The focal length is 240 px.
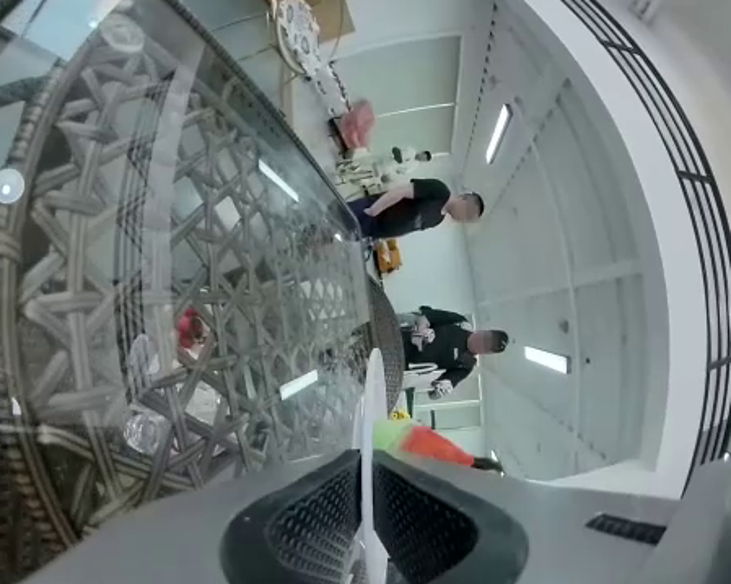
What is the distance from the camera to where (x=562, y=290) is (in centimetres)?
255.9

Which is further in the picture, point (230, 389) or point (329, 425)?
point (329, 425)

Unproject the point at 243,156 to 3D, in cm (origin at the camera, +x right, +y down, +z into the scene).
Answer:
(-10.7, -12.4, 19.9)

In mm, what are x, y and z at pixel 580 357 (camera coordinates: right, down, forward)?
(2435, 644, 2192)

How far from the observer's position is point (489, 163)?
348.5 cm

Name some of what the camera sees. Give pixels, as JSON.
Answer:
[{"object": "plate", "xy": [370, 409]}, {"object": "watermelon slice", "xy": [419, 444]}]

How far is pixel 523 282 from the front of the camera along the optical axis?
3.64 meters

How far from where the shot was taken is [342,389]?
33.6 cm

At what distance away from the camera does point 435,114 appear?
14.795 ft

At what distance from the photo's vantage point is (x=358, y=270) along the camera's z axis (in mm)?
517

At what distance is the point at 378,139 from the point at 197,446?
6.15 meters

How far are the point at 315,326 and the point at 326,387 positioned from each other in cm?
7.9

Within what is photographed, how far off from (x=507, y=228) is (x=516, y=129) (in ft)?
5.46

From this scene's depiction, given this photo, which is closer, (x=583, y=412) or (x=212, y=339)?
(x=212, y=339)

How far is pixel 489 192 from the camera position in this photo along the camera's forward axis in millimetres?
4550

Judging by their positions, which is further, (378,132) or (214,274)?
(378,132)

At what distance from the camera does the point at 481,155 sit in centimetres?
458.7

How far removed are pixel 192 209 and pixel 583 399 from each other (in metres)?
3.44
